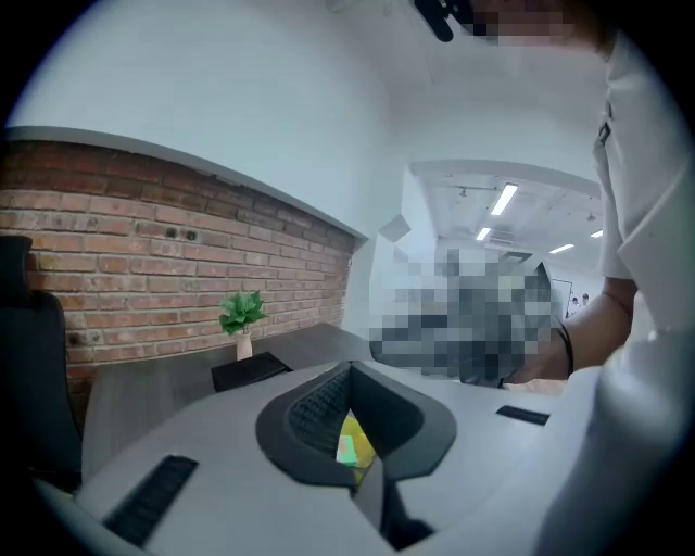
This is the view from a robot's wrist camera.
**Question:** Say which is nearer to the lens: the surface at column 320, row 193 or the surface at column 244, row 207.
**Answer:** I'd say the surface at column 244, row 207.

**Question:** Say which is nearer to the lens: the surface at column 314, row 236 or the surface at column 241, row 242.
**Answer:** I'd say the surface at column 241, row 242.

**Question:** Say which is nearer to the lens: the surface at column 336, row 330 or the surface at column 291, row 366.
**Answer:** I'd say the surface at column 291, row 366.

